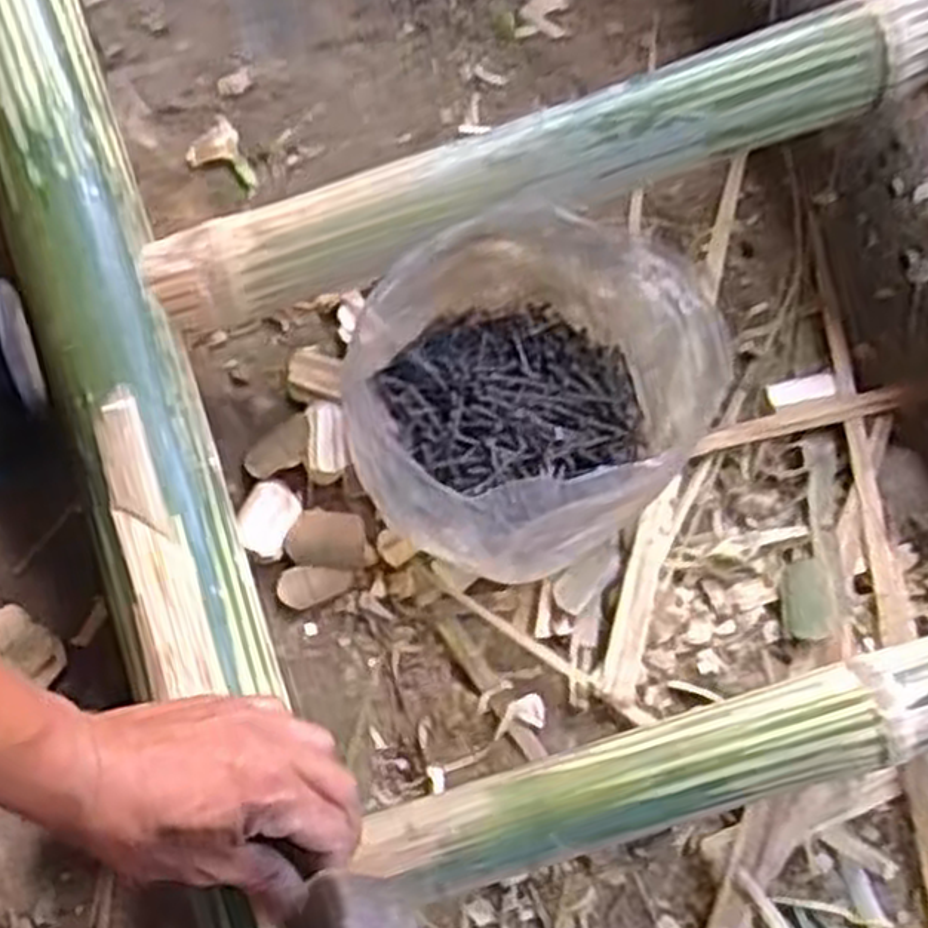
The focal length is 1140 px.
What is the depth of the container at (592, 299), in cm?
57.7
